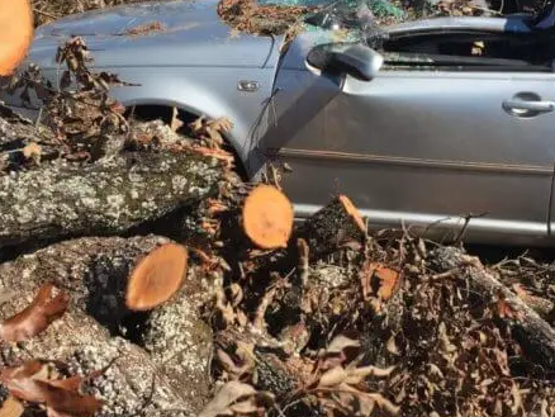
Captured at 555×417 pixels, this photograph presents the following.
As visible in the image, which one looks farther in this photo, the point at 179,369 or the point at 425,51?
the point at 425,51

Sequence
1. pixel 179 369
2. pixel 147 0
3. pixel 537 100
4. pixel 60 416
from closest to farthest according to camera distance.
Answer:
pixel 60 416, pixel 179 369, pixel 537 100, pixel 147 0

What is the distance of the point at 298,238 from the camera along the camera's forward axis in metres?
3.94

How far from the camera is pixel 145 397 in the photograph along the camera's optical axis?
298cm

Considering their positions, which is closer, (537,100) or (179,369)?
(179,369)

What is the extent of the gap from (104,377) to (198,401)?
401 millimetres

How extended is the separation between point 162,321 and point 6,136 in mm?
1054

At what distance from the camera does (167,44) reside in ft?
15.1

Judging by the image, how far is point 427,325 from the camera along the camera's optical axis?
3.70 meters

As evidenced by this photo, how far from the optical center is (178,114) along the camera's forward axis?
4.47 meters

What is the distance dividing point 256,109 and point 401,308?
4.03ft

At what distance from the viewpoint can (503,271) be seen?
450 cm

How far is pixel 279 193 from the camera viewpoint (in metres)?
3.74

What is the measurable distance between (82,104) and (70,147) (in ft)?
1.09

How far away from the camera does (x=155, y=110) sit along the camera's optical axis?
4.55 m

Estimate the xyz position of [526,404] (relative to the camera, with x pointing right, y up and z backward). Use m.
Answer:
(0.87, -0.69, -3.48)

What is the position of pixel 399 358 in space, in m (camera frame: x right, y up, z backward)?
(0.44, -0.54, -3.59)

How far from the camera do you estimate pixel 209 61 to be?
4501 mm

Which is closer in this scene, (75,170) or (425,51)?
(75,170)

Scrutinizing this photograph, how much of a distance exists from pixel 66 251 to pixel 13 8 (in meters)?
1.74

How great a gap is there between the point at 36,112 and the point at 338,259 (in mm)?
1648

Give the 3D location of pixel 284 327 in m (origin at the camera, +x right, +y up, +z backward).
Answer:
(0.03, -0.46, -3.86)

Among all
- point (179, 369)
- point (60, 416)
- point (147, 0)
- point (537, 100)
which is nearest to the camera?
point (60, 416)
